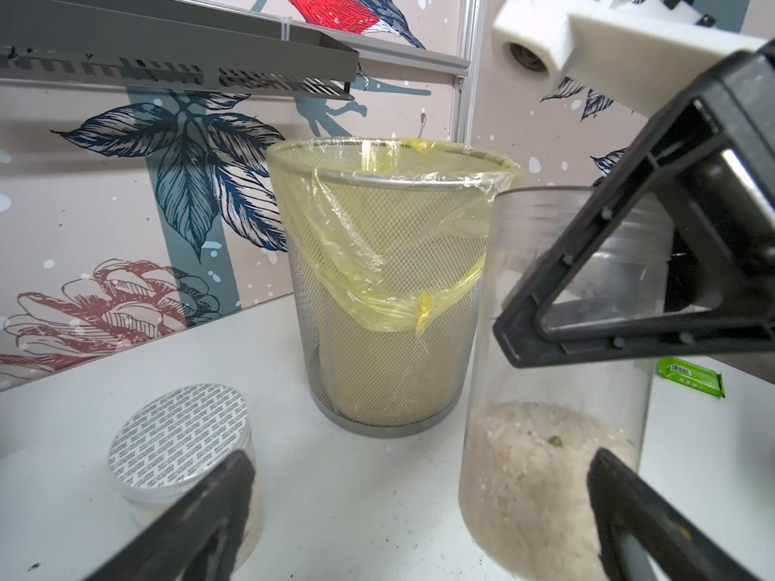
What's the depth to the bin at <392, 362>?
Options: 34 cm | 20 cm | 12 cm
Answer:
34 cm
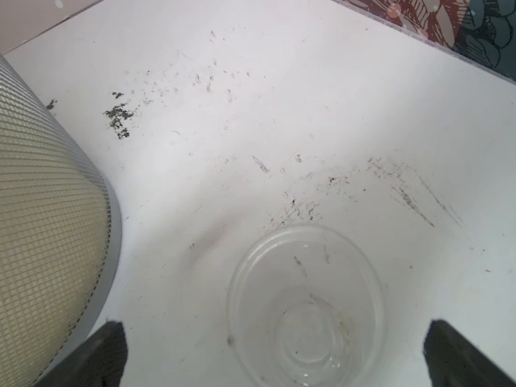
What's the depth to the empty jar at <306, 309>?
Options: 20 cm | 42 cm | 85 cm
Answer:
20 cm
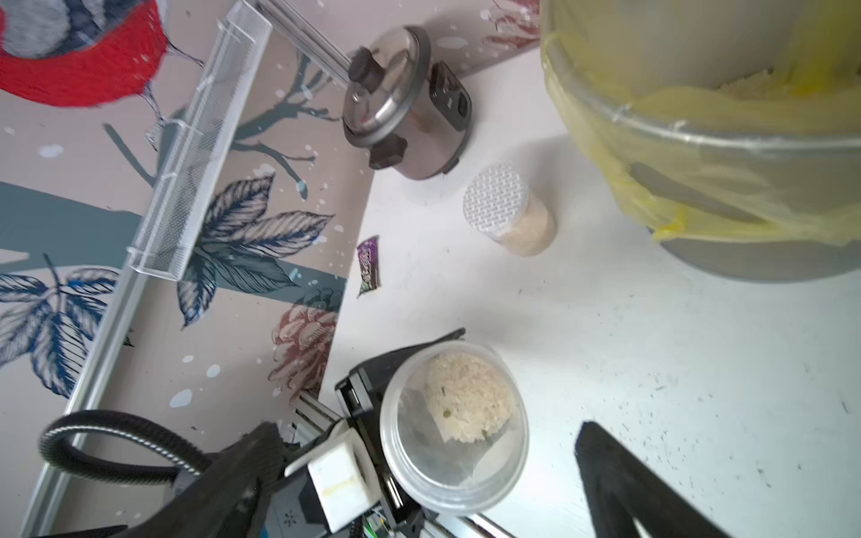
What's the depth to the rice?
Options: 20 cm | 13 cm | 31 cm
Answer:
20 cm
